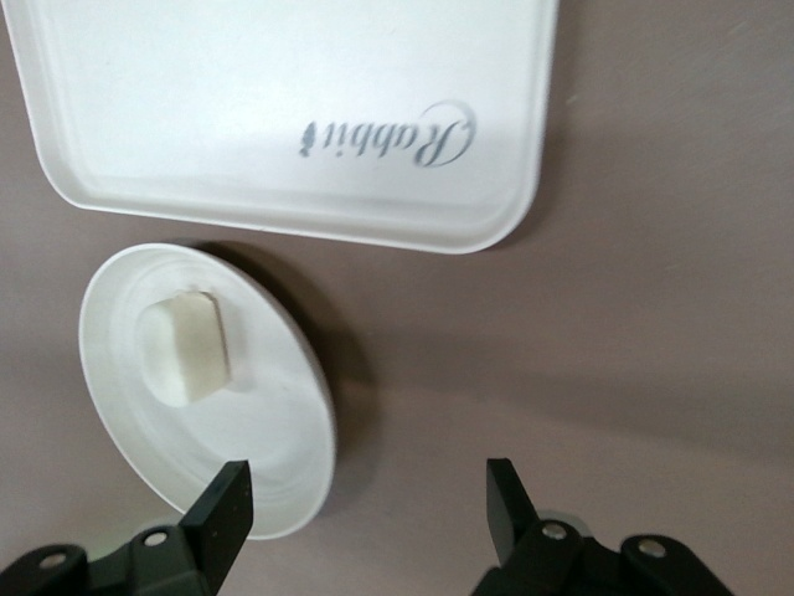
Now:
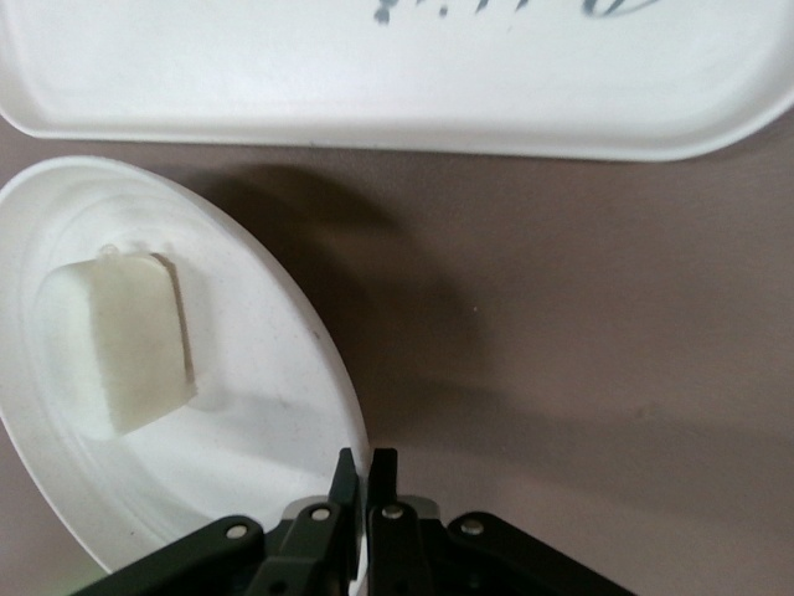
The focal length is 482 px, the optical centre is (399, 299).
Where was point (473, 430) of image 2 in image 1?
[373, 418]
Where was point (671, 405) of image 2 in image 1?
[488, 402]
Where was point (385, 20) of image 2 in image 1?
[306, 155]
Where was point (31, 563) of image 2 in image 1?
[59, 528]
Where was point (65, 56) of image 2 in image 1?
[102, 155]
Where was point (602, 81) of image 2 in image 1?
[428, 203]
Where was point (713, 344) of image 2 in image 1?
[506, 364]
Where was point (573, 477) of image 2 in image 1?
[436, 451]
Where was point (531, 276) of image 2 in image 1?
[400, 317]
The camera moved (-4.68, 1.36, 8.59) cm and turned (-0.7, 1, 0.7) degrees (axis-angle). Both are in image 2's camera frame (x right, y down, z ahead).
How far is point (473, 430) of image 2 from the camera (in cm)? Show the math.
In image 1: (373, 418)
Lens distortion: small
Corrected for the turn = (373, 418) rotated by (0.7, -1, -0.7) degrees = (366, 412)
Parallax in x = 366 − 473 = -107 px
Pixels from centre = 366 − 399 = -33 px
Depth = (focal length × move right − pixels from centre × move ahead) / parallax = (482 × (-4.68) − (-33) × 8.59) / (-107) = (-2255.76 − (-283.47)) / (-107) = -1972.29 / (-107) = 18.4 cm
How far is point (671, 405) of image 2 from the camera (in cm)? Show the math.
In image 1: (488, 402)
Lens distortion: small
Corrected for the turn = (488, 402) rotated by (0.7, -1, -0.7) degrees = (480, 395)
Parallax in x = 480 − 671 = -191 px
Pixels from centre = 480 − 399 = 81 px
Depth = (focal length × move right − pixels from centre × move ahead) / parallax = (482 × (-4.68) − 81 × 8.59) / (-191) = (-2255.76 − 695.79) / (-191) = -2951.55 / (-191) = 15.5 cm
